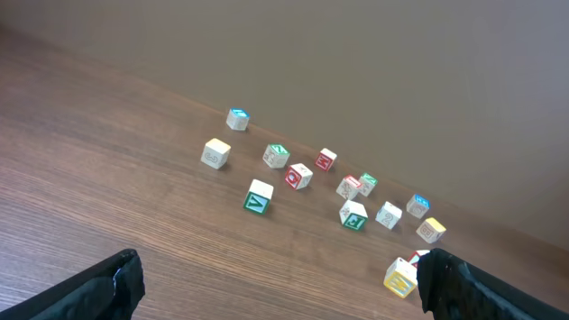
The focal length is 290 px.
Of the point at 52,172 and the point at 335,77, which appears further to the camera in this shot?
the point at 335,77

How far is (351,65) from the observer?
1.844 ft

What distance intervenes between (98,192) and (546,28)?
0.744 metres

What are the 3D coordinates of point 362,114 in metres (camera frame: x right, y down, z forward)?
(0.161, -0.094, 0.609)

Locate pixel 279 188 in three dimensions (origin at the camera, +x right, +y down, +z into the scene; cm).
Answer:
(-0.8, 4.5, 45.9)

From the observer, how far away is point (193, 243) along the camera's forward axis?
306 millimetres

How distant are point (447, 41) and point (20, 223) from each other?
0.658 m

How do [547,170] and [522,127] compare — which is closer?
[522,127]

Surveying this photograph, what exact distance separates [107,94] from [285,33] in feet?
1.076

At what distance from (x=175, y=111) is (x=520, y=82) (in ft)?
2.170

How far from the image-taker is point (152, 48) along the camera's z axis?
567 mm

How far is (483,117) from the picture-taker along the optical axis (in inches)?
23.52

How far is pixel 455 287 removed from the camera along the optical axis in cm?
7.9

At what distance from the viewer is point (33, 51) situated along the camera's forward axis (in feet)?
1.690

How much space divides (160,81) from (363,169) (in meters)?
0.474

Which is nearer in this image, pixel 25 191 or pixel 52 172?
pixel 25 191

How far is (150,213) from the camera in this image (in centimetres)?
31.9

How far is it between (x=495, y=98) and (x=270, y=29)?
0.463 meters

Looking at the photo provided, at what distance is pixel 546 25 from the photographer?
1.679ft

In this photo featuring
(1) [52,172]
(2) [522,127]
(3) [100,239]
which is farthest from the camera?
(2) [522,127]

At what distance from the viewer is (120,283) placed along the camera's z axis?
0.272ft

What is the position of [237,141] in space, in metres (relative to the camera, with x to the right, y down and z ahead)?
(-0.086, -0.034, 0.537)

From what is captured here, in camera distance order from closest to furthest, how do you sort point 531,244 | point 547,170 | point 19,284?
point 19,284, point 547,170, point 531,244
